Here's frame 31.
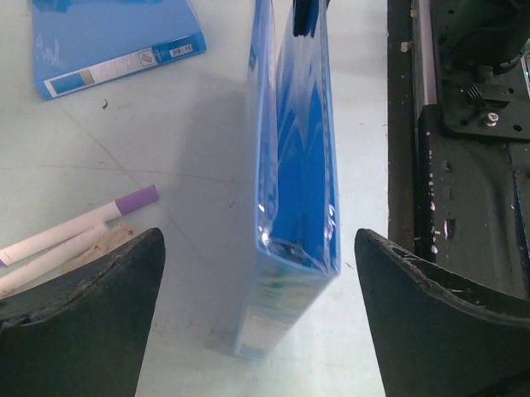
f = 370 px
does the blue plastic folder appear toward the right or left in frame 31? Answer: Left.
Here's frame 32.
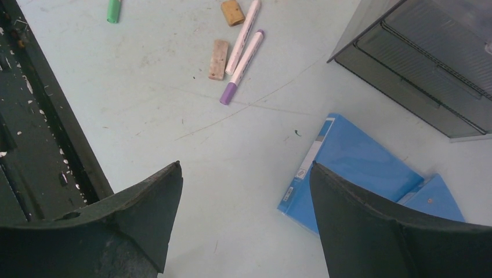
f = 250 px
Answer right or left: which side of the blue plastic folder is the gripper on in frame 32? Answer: Left.
